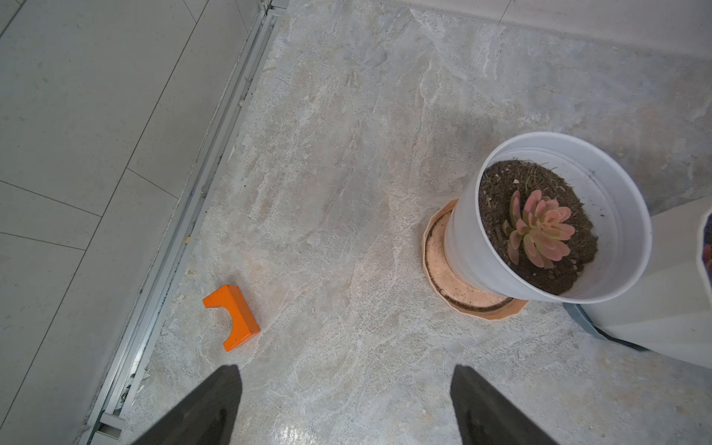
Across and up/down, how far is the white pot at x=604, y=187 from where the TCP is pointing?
21.9 centimeters to the right; 2.6 centimeters up
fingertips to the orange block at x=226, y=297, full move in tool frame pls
12.7 centimeters to the left; 8.8 centimeters down; 14.6 centimeters forward
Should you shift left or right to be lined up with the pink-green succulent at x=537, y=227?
Right
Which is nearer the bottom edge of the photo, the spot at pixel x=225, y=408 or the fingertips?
The spot at pixel x=225, y=408
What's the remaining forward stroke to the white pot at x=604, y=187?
14.1 centimeters
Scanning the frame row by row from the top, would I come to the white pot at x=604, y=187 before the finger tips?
Yes
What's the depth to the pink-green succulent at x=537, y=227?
20.7 centimeters
